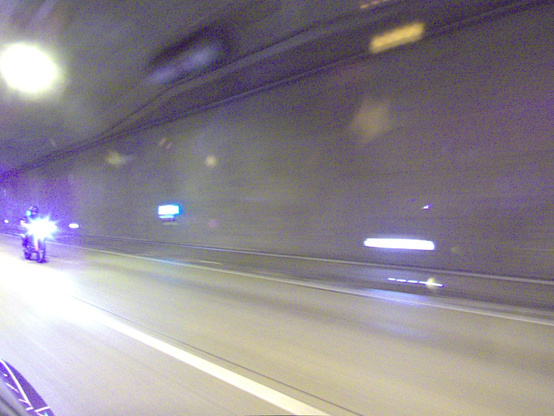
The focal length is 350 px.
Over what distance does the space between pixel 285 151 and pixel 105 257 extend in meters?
7.24

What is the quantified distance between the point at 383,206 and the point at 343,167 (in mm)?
1328

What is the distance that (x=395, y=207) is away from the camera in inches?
291

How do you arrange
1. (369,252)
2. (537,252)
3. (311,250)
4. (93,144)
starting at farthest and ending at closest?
(93,144), (311,250), (369,252), (537,252)

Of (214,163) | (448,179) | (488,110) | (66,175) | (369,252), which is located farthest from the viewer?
(66,175)

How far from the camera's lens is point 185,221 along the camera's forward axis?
12748 mm

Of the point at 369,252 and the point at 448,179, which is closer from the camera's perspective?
the point at 448,179

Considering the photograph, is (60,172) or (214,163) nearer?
(214,163)

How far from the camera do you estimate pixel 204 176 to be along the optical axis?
1182 centimetres

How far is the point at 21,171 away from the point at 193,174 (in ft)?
80.1

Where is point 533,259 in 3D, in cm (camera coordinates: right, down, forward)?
(440, 86, 577)

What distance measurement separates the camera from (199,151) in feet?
39.4

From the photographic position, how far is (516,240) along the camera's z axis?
19.5 feet

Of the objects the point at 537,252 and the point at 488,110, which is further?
the point at 488,110

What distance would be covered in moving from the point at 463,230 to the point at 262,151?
5.65 meters

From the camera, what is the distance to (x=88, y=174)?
18901mm

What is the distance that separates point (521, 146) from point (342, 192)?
3.66 meters

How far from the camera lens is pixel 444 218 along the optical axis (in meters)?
6.71

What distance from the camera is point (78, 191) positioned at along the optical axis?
65.8 feet

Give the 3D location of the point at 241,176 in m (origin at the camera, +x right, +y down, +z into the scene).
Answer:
(-1.07, -0.93, 10.61)

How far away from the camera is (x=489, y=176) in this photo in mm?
6178

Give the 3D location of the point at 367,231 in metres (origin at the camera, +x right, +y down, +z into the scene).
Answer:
(2.08, 0.52, 7.84)

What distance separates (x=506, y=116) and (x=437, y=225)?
2.27 metres
